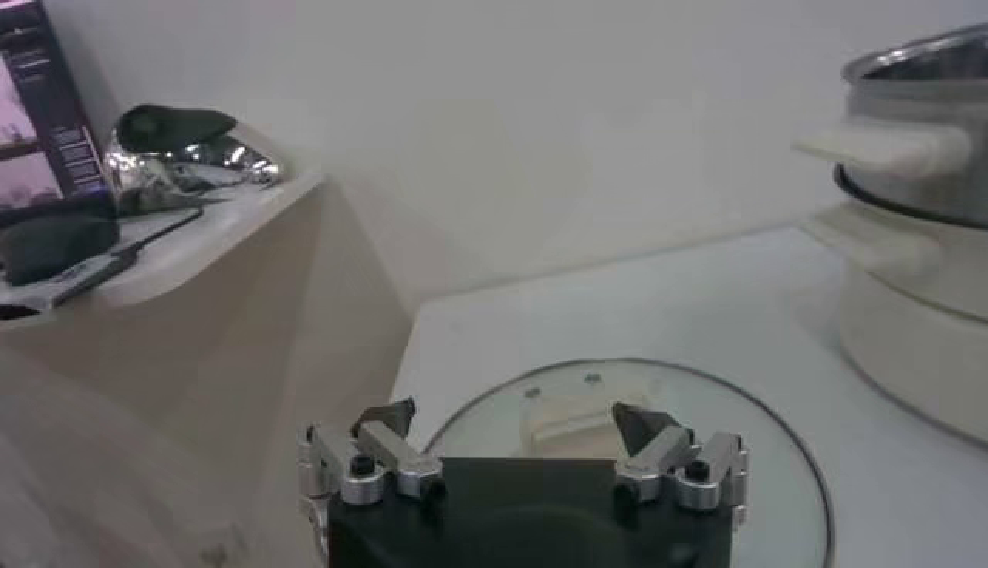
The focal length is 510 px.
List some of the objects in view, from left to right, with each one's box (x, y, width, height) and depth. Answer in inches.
1. black plastic object: [0, 213, 119, 73], 15.0 in
2. black box: [0, 0, 114, 228], 22.9 in
3. black plastic object: [117, 105, 121, 48], 20.9 in
4. glass pot lid: [426, 360, 408, 208], 14.2 in
5. white electric steamer pot: [795, 25, 193, 416], 10.2 in

